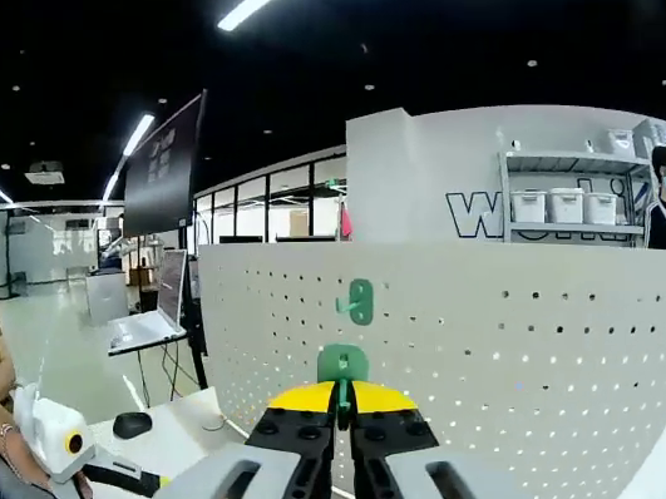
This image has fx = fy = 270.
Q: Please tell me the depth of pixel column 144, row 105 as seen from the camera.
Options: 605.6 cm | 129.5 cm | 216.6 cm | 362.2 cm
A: 216.6 cm
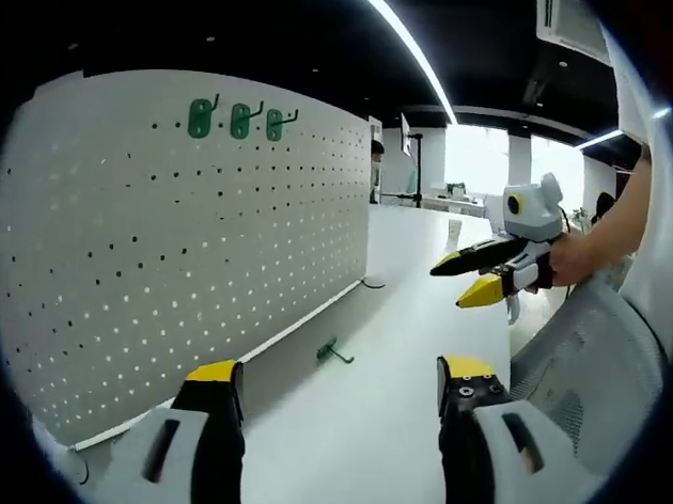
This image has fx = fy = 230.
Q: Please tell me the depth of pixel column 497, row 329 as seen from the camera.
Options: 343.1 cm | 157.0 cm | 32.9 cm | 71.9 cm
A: 32.9 cm
